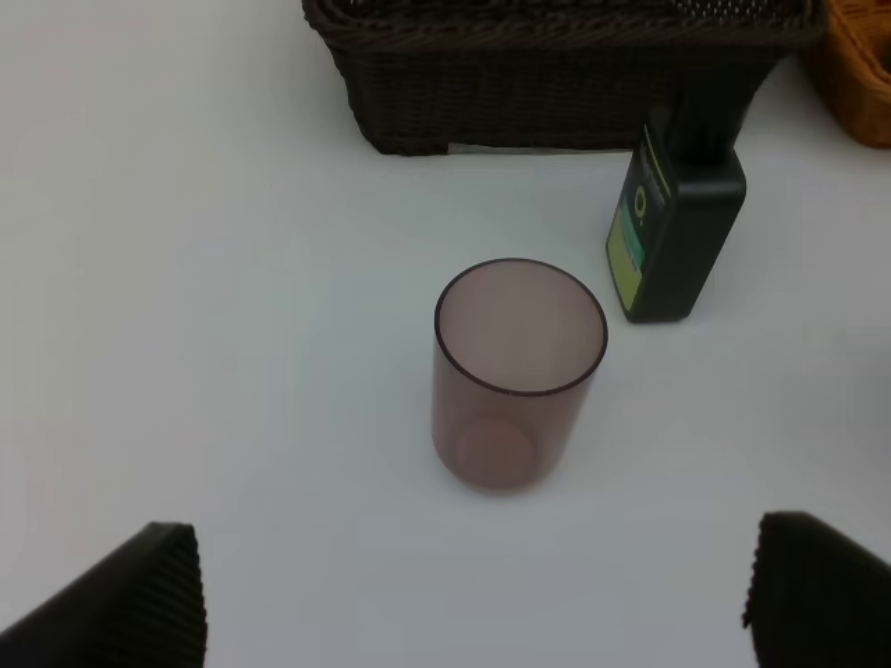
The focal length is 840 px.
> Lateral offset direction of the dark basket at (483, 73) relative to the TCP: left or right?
right
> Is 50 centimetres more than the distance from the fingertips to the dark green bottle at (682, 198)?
yes
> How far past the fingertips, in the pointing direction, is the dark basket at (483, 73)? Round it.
41 centimetres
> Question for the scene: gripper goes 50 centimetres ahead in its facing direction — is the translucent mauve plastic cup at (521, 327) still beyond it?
no
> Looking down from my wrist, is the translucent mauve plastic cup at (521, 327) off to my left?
no
